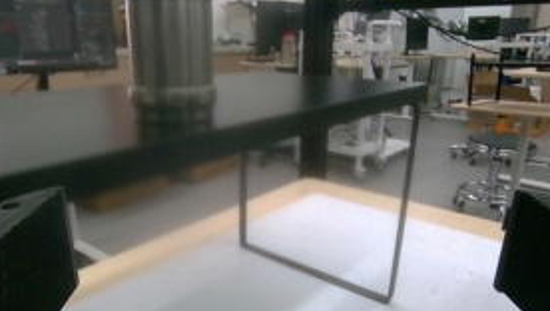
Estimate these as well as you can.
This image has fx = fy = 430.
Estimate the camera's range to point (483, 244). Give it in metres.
0.58 metres
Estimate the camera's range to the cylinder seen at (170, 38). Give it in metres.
0.19 metres
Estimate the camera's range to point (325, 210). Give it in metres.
0.68 metres
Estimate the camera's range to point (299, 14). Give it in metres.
3.16 metres
